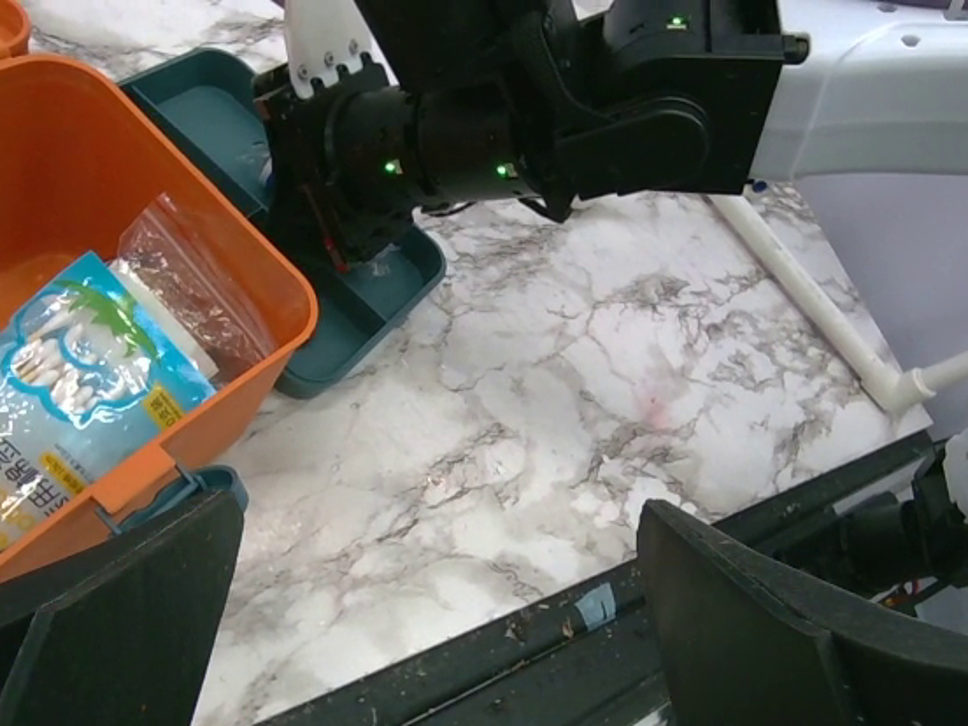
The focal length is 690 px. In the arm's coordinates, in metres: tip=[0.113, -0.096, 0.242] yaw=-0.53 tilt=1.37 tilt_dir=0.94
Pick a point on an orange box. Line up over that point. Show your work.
Orange box: pixel (28, 162)
Where the gripper would land: (231, 662)
Gap right in the picture ≈ -0.133 m
Gap up in the picture ≈ 0.196 m
Picture right, in the arm's axes = (cos(yaw), sin(yaw)) = (cos(-0.53), sin(-0.53)) = (0.863, -0.506)
Picture up, in the arm's axes = (-sin(yaw), cos(yaw)) = (0.506, 0.863)
Move = gap right × picture right + gap up × picture up = -0.133 × (0.863, -0.506) + 0.196 × (0.506, 0.863) = (-0.016, 0.236) m
Target = tip + move = (0.113, -0.096) + (-0.016, 0.236) = (0.097, 0.140) m
Distance to move = √((-0.016)² + 0.236²) = 0.237 m
Lined up before moving (within 0.02 m)? 0.237 ≥ 0.02, so no
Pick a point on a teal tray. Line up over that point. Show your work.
Teal tray: pixel (197, 97)
Where the gripper would land: (231, 662)
Gap right in the picture ≈ -0.078 m
Gap up in the picture ≈ 0.351 m
Picture right, in the arm's axes = (cos(yaw), sin(yaw)) = (cos(-0.53), sin(-0.53)) = (0.863, -0.506)
Picture up, in the arm's axes = (-sin(yaw), cos(yaw)) = (0.506, 0.863)
Move = gap right × picture right + gap up × picture up = -0.078 × (0.863, -0.506) + 0.351 × (0.506, 0.863) = (0.110, 0.342) m
Target = tip + move = (0.113, -0.096) + (0.110, 0.342) = (0.223, 0.246) m
Distance to move = √(0.110² + 0.342²) = 0.359 m
Lined up before moving (within 0.02 m)? 0.359 ≥ 0.02, so no
